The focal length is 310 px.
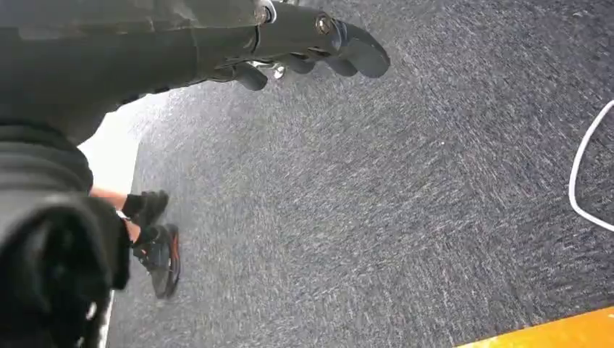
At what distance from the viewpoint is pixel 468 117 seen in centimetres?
53.0

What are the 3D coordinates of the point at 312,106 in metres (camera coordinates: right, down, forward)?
(0.000, -0.182, 0.815)

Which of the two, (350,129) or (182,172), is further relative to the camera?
(182,172)

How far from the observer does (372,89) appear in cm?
69.8

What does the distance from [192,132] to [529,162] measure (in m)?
1.142

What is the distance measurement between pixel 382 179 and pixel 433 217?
0.414ft

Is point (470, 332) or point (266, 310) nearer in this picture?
point (470, 332)

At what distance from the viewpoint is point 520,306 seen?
39.8 cm

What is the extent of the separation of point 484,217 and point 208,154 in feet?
2.976

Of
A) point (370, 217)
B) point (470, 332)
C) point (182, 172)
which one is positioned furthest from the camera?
point (182, 172)

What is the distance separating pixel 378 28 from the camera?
2.491ft

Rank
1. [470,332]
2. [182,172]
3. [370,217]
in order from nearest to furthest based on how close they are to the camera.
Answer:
1. [470,332]
2. [370,217]
3. [182,172]

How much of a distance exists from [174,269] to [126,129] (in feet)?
3.548

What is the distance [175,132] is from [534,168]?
51.80 inches

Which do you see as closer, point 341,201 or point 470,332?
point 470,332

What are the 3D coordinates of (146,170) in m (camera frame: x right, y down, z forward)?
(-0.783, -0.023, 1.457)

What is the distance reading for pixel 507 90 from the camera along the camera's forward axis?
502 millimetres

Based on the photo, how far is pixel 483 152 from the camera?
0.493m

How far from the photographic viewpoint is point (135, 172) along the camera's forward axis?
1.541 metres

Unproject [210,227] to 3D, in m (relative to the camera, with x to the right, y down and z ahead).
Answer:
(-0.315, 0.159, 0.954)

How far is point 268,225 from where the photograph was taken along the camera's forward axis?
783mm

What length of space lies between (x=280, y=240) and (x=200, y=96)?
862mm

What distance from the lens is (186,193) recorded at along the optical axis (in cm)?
112.2
